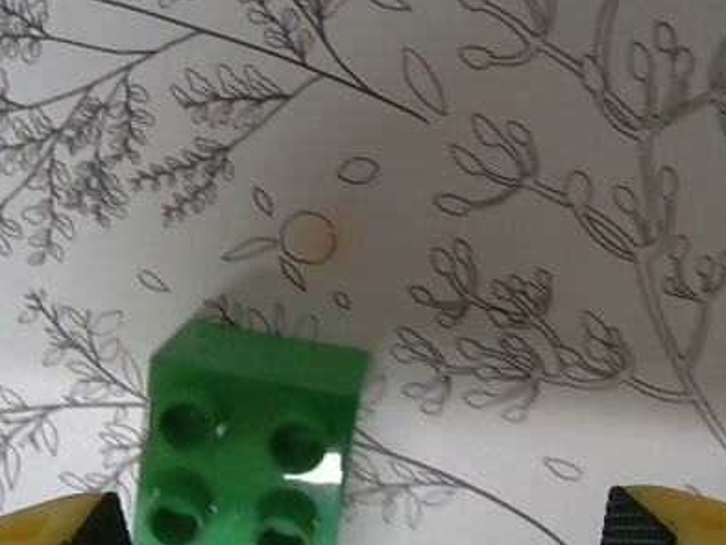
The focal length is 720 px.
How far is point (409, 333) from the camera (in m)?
0.121
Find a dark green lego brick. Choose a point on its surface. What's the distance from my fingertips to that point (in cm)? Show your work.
Where the fingertips would meet: pixel (367, 523), depth ≈ 9.3 cm
Dark green lego brick: pixel (252, 420), depth ≈ 10.5 cm
Forward = object depth − fingertip depth = 10.5 − 9.3 = 1.2 cm
Right of the fingertips ≈ -1.7 cm
Down from the fingertips ≈ -1.1 cm
Total distance = √(forward² + right² + down²) = √(1.2² + (-1.7)² + (-1.1)²) = 2.4 cm
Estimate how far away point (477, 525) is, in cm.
12.7
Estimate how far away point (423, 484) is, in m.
0.126
